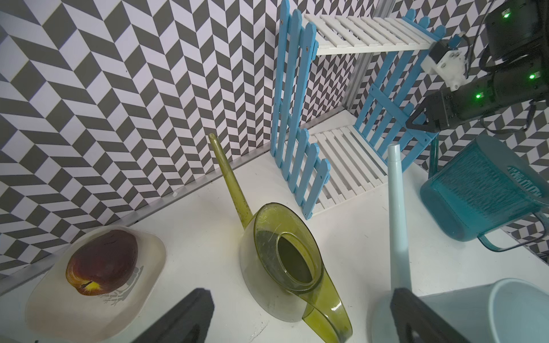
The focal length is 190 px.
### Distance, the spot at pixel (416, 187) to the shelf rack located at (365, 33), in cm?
approx. 41.1 centimeters

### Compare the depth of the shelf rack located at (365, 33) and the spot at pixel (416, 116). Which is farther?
the spot at pixel (416, 116)

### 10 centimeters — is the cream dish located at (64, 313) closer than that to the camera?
no

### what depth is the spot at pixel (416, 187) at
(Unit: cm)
approx. 54.7 centimeters

